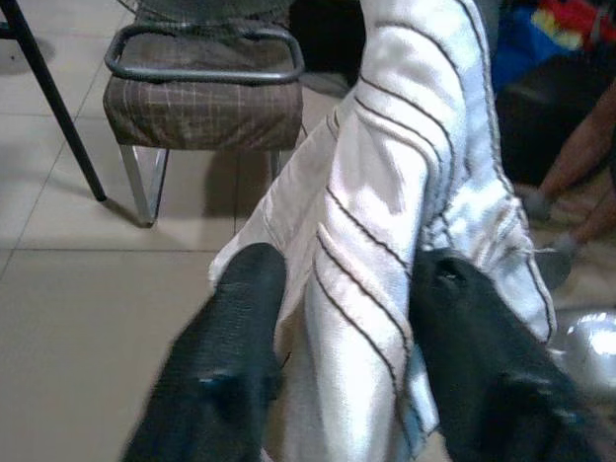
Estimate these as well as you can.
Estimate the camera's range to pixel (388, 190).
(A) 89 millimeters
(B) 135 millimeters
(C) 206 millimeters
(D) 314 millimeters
A
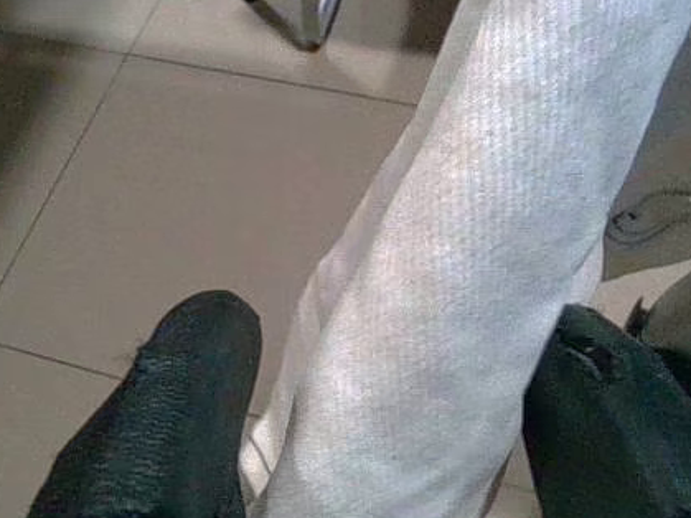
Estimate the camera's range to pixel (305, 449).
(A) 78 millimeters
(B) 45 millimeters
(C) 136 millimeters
A
